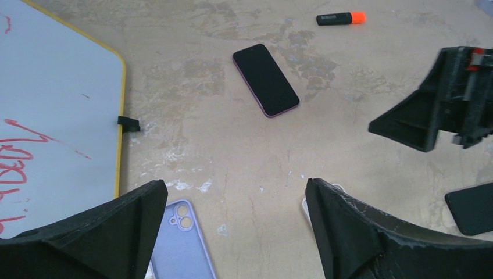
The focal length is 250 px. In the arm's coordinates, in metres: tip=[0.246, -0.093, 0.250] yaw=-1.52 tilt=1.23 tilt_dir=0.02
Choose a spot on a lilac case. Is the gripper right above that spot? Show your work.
Lilac case: at (180, 260)
Going straight down, the gripper lands at: (228, 221)
Offset right in the image: about -0.064 m
Offset up in the image: about -0.053 m
Image right, in the arm's axes = (cos(yaw), sin(yaw)) = (cos(-1.52), sin(-1.52)) = (0.051, -0.999)
Image up, in the arm's axes = (-sin(yaw), cos(yaw)) = (0.999, 0.051)
Move = offset right * image right + offset up * image up = -0.064 * (0.051, -0.999) + (-0.053) * (0.999, 0.051) = (-0.056, 0.061) m
Goal = tip + move = (0.246, -0.093) + (-0.056, 0.061) = (0.190, -0.032) m
Distance to move = sqrt((-0.056)^2 + 0.061^2) = 0.083 m
Lined up (within 0.02 m)? 0.083 >= 0.02, so no
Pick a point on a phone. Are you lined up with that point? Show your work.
Phone: at (269, 85)
Going straight down, the gripper lands at: (228, 221)
Offset right in the image: about 0.065 m
Offset up in the image: about 0.234 m
Image right, in the arm's axes = (cos(yaw), sin(yaw)) = (cos(-1.52), sin(-1.52)) = (0.051, -0.999)
Image up, in the arm's axes = (-sin(yaw), cos(yaw)) = (0.999, 0.051)
Move = offset right * image right + offset up * image up = 0.065 * (0.051, -0.999) + 0.234 * (0.999, 0.051) = (0.237, -0.053) m
Goal = tip + move = (0.246, -0.093) + (0.237, -0.053) = (0.483, -0.146) m
Distance to move = sqrt(0.237^2 + (-0.053)^2) = 0.243 m
Lined up (within 0.02 m)? 0.243 >= 0.02, so no
